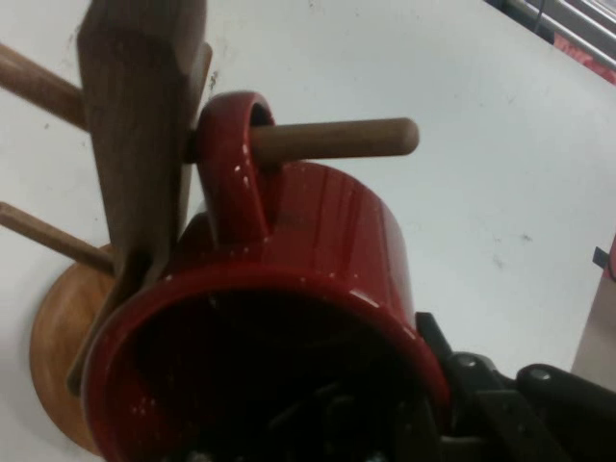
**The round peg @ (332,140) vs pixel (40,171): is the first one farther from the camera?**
no

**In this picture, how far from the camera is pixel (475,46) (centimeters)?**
59.1 cm

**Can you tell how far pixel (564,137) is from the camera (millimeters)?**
574 mm

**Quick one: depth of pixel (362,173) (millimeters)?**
499 mm

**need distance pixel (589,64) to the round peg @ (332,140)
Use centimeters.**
93.7 cm

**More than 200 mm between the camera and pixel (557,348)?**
yes

